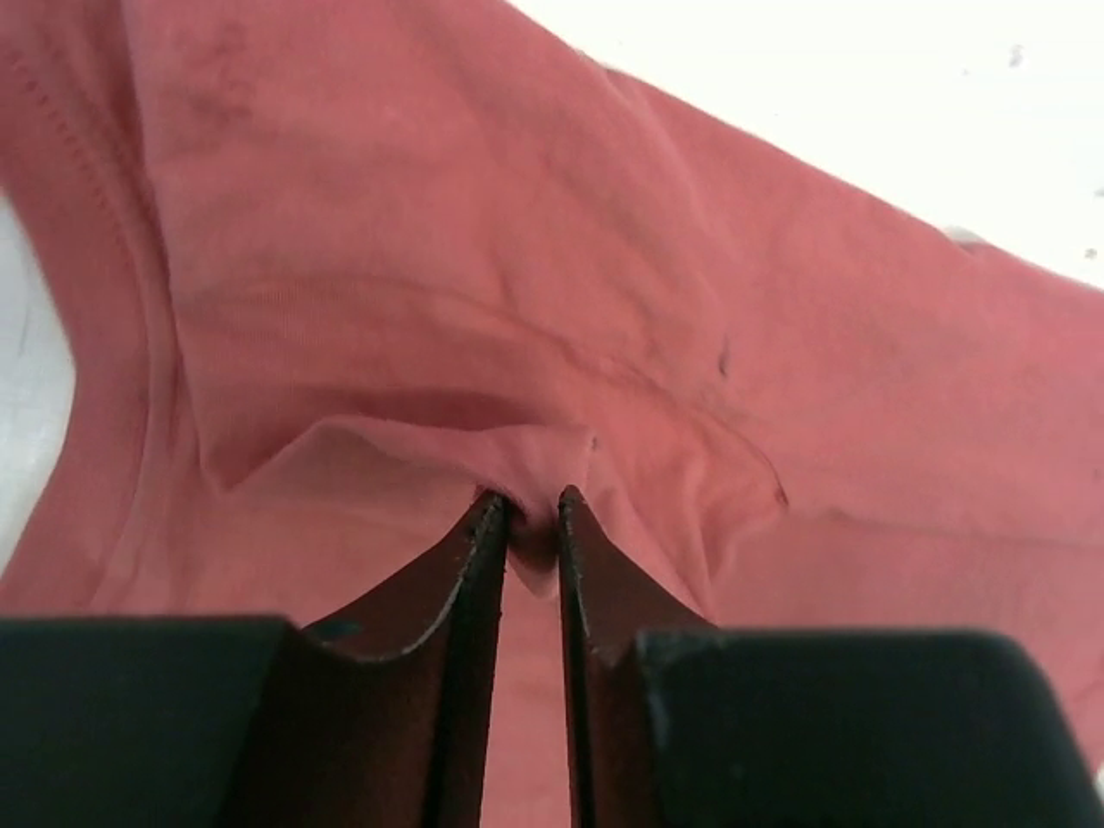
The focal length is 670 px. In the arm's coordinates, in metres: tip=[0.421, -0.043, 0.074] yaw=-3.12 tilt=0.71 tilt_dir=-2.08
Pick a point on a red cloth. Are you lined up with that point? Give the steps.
Red cloth: pixel (385, 257)
Where the gripper would land if lowered straight down: (519, 523)
Error right in the image ≈ -0.019 m
Error up in the image ≈ 0.057 m
Image right, in the arm's axes = (cos(yaw), sin(yaw)) = (cos(-3.12), sin(-3.12)) = (-1.000, -0.022)
Image up, in the arm's axes = (-sin(yaw), cos(yaw)) = (0.022, -1.000)
Move = error right * image right + error up * image up = -0.019 * (-1.000, -0.022) + 0.057 * (0.022, -1.000) = (0.020, -0.057) m
Target = tip + move = (0.421, -0.043) + (0.020, -0.057) = (0.441, -0.100) m
Distance to move = sqrt(0.020^2 + (-0.057)^2) = 0.060 m
Lined up (within 0.02 m)? 0.060 >= 0.02, so no
